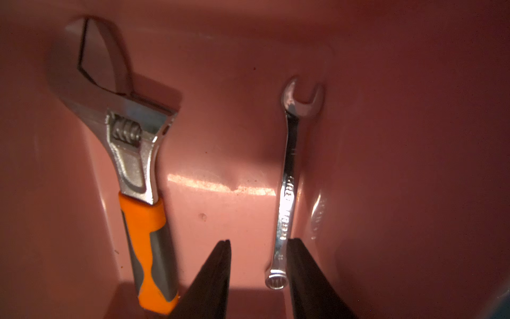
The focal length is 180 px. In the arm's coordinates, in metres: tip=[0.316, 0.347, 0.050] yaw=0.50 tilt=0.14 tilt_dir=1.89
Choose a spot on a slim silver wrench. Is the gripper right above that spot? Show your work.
Slim silver wrench: pixel (287, 187)
Where the gripper would land: (259, 218)
Gap right in the picture ≈ 0.017 m
Gap up in the picture ≈ 0.024 m
Picture right, in the arm's axes = (cos(yaw), sin(yaw)) = (cos(0.50), sin(0.50)) = (0.878, 0.479)
Picture up, in the arm's axes = (-sin(yaw), cos(yaw)) = (-0.479, 0.878)
Move = gap right × picture right + gap up × picture up = 0.017 × (0.878, 0.479) + 0.024 × (-0.479, 0.878) = (0.003, 0.029) m
Target = tip + move = (0.316, 0.347) + (0.003, 0.029) = (0.319, 0.376) m
Length of the move = √(0.003² + 0.029²) = 0.029 m
Lined up (within 0.02 m)? 0.029 ≥ 0.02, so no
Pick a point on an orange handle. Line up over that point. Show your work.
Orange handle: pixel (142, 230)
Where the gripper would land: (259, 218)
Gap right in the picture ≈ -0.071 m
Gap up in the picture ≈ 0.006 m (measured in the arm's xy plane; from this camera angle, the point appears below the landing spot)
Picture right, in the arm's axes = (cos(yaw), sin(yaw)) = (cos(0.50), sin(0.50)) = (0.878, 0.479)
Picture up, in the arm's axes = (-sin(yaw), cos(yaw)) = (-0.479, 0.878)
Move = gap right × picture right + gap up × picture up = -0.071 × (0.878, 0.479) + 0.006 × (-0.479, 0.878) = (-0.065, -0.029) m
Target = tip + move = (0.316, 0.347) + (-0.065, -0.029) = (0.251, 0.318) m
Length of the move = √((-0.065)² + (-0.029)²) = 0.071 m
Lined up before the move (within 0.02 m)? 0.071 ≥ 0.02, so no
